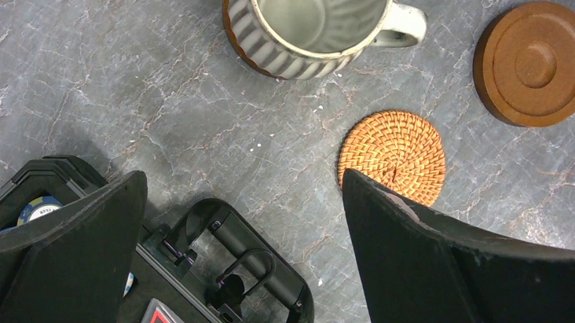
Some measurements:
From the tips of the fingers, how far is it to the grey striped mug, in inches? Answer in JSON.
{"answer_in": 6.9}

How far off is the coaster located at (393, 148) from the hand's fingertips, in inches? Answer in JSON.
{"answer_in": 7.4}

